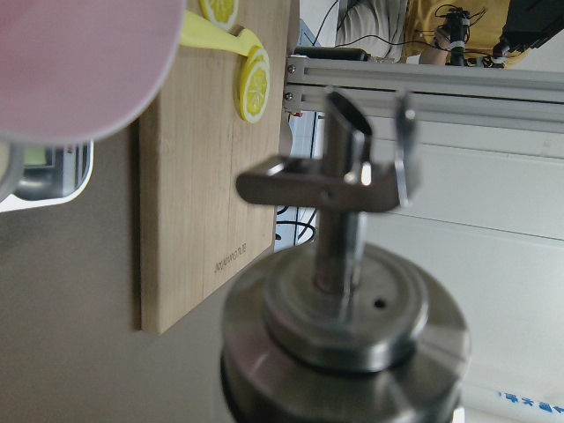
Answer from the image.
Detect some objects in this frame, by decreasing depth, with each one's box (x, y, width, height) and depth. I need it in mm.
- lemon slice: [240, 57, 30, 66], 370 mm
- lemon slice: [242, 46, 28, 26], 368 mm
- wooden cutting board: [140, 0, 150, 334], 338 mm
- pink bowl: [0, 0, 185, 145], 90 mm

